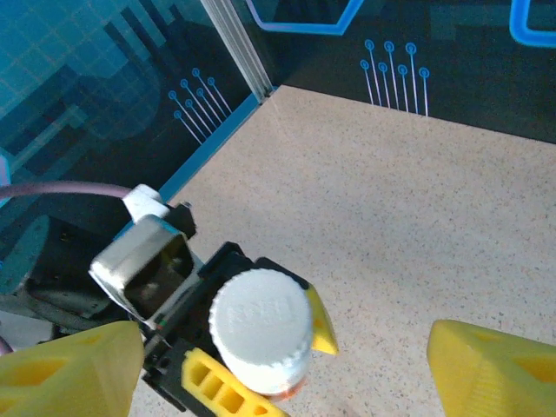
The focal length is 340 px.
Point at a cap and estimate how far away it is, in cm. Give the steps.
Pixel: (261, 323)
Opposite edges: (209, 332), (312, 332)
Size in the image = 312 - 209 = 103 px
Actual size ≈ 4.0 cm
Depth = focal length · actual size / size in the image = 340 · 4.0 / 103 = 13.2 cm
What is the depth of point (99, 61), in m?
0.609
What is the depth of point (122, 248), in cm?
16.4
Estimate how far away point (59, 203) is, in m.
0.653
